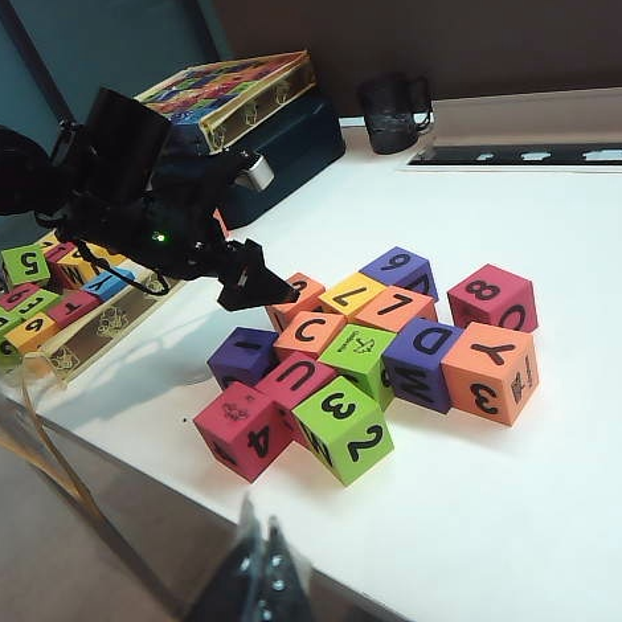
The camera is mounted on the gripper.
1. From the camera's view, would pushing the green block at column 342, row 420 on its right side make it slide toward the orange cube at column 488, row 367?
No
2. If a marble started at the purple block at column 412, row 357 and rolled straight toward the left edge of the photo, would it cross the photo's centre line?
Yes
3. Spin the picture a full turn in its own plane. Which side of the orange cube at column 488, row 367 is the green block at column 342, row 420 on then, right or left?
Left
